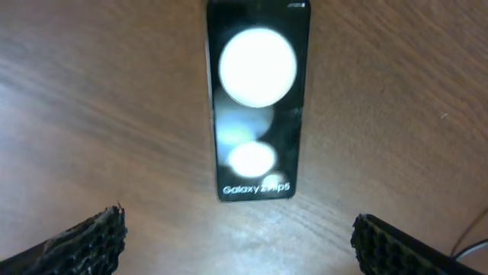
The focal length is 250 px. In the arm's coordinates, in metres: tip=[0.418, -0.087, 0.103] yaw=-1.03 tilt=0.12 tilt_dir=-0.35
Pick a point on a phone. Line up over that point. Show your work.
Phone: pixel (255, 107)
Going straight down, the gripper lands at: (231, 129)
Error right in the picture ~ 0.019 m
Error up in the picture ~ 0.019 m
Picture right, in the arm's axes = (cos(yaw), sin(yaw)) = (cos(-1.03), sin(-1.03)) = (0.515, -0.857)
Picture up, in the arm's axes = (-sin(yaw), cos(yaw)) = (0.857, 0.515)
Move = error right * picture right + error up * picture up = 0.019 * (0.515, -0.857) + 0.019 * (0.857, 0.515) = (0.026, -0.006) m
New position = tip + move = (0.418, -0.087) + (0.026, -0.006) = (0.444, -0.093) m
Length of the move = sqrt(0.026**2 + (-0.006)**2) = 0.027 m
Lined up already (within 0.02 m)? 0.027 >= 0.02, so no
